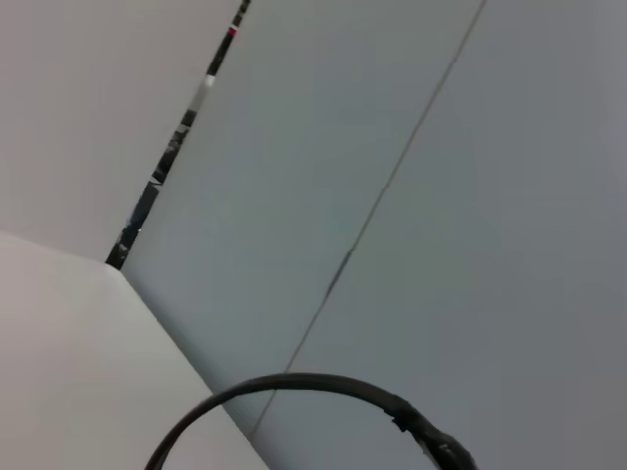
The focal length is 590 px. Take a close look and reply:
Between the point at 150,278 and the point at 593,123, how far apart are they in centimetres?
57.9

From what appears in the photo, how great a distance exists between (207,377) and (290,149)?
0.266m

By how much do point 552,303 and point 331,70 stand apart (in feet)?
1.170

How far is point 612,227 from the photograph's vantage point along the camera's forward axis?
38.9cm

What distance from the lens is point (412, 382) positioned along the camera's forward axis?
463 mm

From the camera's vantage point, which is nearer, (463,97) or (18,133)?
(463,97)

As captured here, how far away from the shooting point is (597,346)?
376mm

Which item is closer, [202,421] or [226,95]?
[202,421]

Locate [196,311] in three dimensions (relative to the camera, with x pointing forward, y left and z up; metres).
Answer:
(0.699, 0.146, -0.089)

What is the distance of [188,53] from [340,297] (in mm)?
418

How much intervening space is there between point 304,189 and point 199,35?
0.291 m

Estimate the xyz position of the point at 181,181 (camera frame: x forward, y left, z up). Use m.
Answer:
(0.808, 0.188, 0.075)

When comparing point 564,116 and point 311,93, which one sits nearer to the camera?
point 564,116

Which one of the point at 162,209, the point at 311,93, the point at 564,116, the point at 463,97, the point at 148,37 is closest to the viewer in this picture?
the point at 564,116

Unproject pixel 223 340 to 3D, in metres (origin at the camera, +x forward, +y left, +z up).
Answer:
(0.647, 0.105, -0.113)

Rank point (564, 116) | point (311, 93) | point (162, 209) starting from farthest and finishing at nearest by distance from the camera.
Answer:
point (162, 209) > point (311, 93) > point (564, 116)

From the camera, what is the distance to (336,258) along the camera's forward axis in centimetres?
56.0

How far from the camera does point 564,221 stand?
413mm

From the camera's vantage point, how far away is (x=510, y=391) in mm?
406

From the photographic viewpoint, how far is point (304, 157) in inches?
25.07

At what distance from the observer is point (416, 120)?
1.760 ft

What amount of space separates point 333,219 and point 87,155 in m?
0.366

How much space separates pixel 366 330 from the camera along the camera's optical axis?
509 mm
